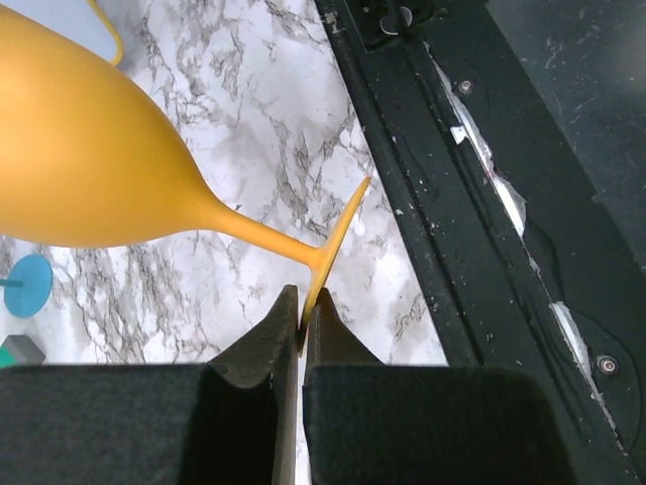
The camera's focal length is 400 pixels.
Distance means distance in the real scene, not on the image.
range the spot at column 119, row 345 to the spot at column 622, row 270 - 448 millimeters
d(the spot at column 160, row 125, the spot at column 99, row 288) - 346 millimeters
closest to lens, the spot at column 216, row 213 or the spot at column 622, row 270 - the spot at column 216, row 213
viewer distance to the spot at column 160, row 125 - 147 millimeters
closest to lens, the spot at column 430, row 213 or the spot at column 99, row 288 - the spot at column 430, row 213
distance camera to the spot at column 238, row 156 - 405 millimeters
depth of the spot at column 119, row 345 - 402 millimeters
